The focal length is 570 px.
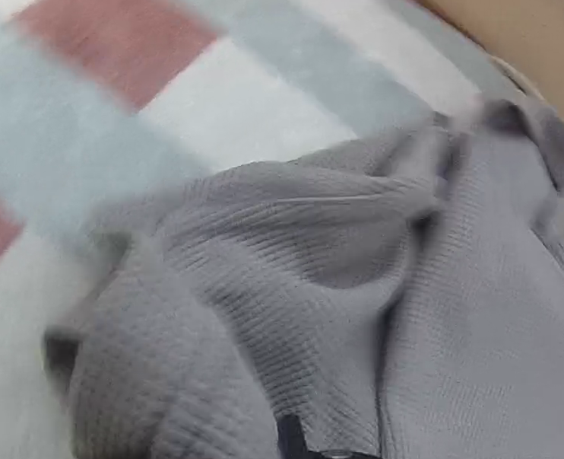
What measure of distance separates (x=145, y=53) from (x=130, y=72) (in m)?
0.015

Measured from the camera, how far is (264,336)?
6.36 inches

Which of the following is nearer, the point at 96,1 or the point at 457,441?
the point at 457,441

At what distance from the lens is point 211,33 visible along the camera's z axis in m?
0.259

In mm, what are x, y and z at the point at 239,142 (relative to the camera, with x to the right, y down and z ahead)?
(-18, -36, 234)

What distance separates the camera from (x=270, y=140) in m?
0.244

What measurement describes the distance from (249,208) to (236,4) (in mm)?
153

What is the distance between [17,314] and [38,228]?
0.100 feet

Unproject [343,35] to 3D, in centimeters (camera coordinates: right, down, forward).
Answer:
(3.6, -11.3, 31.4)

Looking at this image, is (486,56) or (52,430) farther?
(486,56)

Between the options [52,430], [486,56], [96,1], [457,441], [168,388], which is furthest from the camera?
[486,56]

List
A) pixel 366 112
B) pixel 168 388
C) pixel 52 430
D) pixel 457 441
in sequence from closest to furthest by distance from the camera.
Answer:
1. pixel 168 388
2. pixel 52 430
3. pixel 457 441
4. pixel 366 112

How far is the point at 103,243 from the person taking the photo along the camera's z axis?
180 millimetres

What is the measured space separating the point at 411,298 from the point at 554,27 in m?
0.258

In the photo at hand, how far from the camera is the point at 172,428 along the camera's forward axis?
0.321ft

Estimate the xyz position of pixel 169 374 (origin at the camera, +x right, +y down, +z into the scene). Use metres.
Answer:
(-0.021, 0.027, 0.102)

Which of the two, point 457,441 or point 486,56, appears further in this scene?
point 486,56

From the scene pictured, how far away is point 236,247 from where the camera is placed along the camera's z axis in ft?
0.556

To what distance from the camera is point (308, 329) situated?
16.8cm

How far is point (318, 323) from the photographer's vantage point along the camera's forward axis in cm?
17.0

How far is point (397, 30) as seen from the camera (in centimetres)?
35.1

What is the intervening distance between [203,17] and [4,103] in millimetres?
112

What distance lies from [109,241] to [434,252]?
0.121 m
